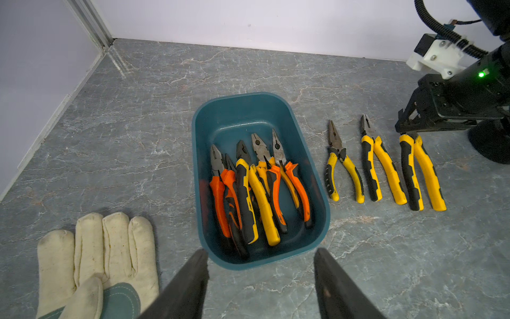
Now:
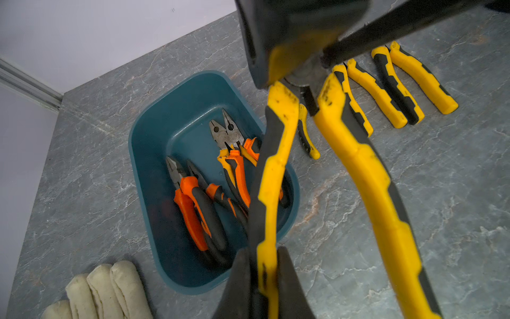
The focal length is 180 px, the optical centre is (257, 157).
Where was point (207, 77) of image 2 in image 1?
[273, 99]
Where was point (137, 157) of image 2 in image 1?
[196, 135]
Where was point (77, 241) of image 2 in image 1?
[95, 180]
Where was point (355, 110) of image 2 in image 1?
[373, 177]
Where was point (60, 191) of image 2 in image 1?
[89, 127]
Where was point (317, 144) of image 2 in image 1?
[336, 189]
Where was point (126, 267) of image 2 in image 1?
[145, 224]
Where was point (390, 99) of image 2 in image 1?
[398, 180]
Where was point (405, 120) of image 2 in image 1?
[405, 201]
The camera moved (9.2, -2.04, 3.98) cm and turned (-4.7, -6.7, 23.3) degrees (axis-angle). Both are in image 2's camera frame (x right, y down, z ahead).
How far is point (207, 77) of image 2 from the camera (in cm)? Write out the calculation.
In image 1: (273, 99)
Lens distortion: small, but non-square pixels can throw off triangulation
Depth ≈ 26.5 cm
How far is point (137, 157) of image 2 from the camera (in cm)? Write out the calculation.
In image 1: (196, 135)
Lens distortion: small
Without the rotation = (196, 135) rotated by (4.7, 6.7, -23.3) degrees = (211, 142)
Disparity in x = 211 - 137 = 74 px
Pixels from centre = 211 - 257 = -46 px
Depth = (focal length * move right - pixels from centre * move ahead) / disparity = (180 * 9.2 - (-46) * 3.98) / 74 = (1656 - (-183.08)) / 74 = 1839.08 / 74 = 24.9 cm
